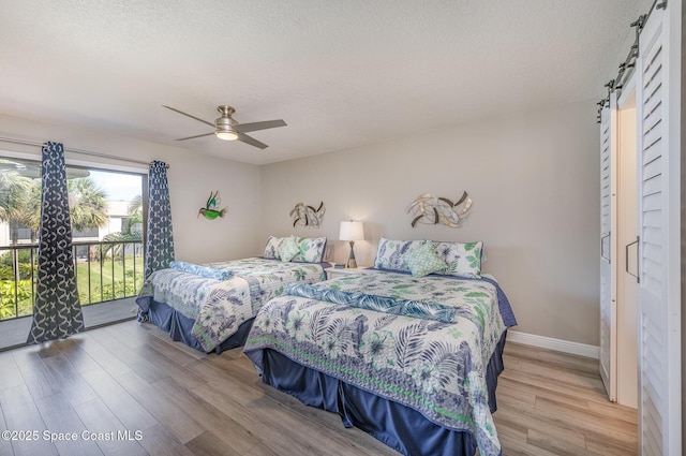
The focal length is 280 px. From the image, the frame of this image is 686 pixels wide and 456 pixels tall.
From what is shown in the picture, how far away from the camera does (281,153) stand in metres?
4.70

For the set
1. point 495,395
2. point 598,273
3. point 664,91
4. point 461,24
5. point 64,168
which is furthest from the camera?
point 64,168

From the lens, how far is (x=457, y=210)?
11.3 feet

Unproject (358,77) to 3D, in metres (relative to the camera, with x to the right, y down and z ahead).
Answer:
(0.13, -1.21, 2.28)

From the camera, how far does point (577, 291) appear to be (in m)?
2.81

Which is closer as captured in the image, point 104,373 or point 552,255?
point 104,373

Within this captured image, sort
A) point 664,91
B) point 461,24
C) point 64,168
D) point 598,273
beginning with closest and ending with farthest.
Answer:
point 664,91 → point 461,24 → point 598,273 → point 64,168

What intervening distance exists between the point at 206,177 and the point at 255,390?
3582 mm

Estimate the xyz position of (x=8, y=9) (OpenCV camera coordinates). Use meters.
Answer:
(-1.79, -1.17, 1.51)

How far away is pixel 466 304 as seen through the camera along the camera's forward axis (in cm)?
204

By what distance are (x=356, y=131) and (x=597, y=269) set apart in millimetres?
2927

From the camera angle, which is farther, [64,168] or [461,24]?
[64,168]

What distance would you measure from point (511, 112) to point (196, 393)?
3930 millimetres

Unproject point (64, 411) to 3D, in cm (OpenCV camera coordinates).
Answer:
(-195, 128, 198)

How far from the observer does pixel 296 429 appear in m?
1.79

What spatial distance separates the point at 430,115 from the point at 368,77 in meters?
1.08

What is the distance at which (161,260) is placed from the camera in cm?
400

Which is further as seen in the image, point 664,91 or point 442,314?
point 442,314

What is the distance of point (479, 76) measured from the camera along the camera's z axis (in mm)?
2270

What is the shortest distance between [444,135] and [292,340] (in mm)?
2927

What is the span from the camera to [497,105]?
2.83 m

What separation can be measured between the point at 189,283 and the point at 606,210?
12.7 feet

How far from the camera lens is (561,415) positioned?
1888mm
